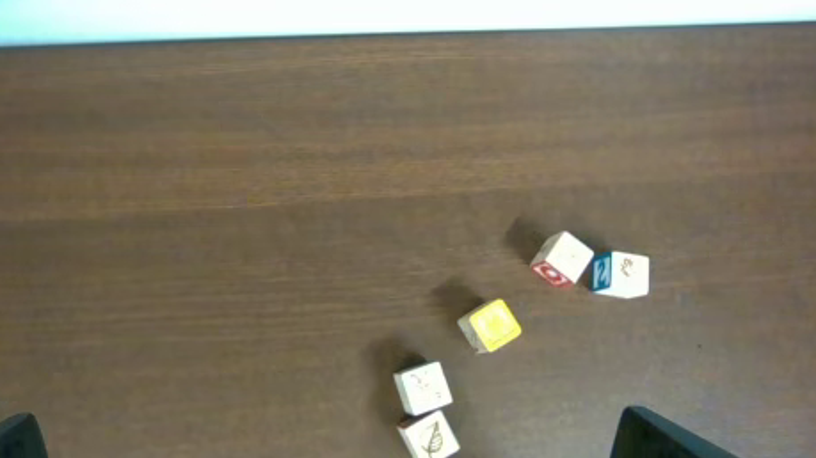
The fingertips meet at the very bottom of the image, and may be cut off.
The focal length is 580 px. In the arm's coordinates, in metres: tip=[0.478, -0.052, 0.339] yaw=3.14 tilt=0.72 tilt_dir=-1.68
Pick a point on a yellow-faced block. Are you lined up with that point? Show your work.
Yellow-faced block: pixel (488, 325)
Going straight down, the gripper lands at: (289, 401)
Error right in the picture ≈ 0.146 m
Error up in the picture ≈ 0.055 m
Picture right, in the arm's axes = (cos(yaw), sin(yaw)) = (cos(3.14), sin(3.14)) = (-1.000, 0.002)
Picture up, in the arm's axes = (-sin(yaw), cos(yaw)) = (-0.002, -1.000)
Move = error right * picture right + error up * picture up = 0.146 * (-1.000, 0.002) + 0.055 * (-0.002, -1.000) = (-0.146, -0.055) m
Target = tip + move = (0.478, -0.052) + (-0.146, -0.055) = (0.332, -0.107) m
Distance to move = sqrt((-0.146)^2 + (-0.055)^2) = 0.156 m
Lined up (within 0.02 m)? 0.156 >= 0.02, so no
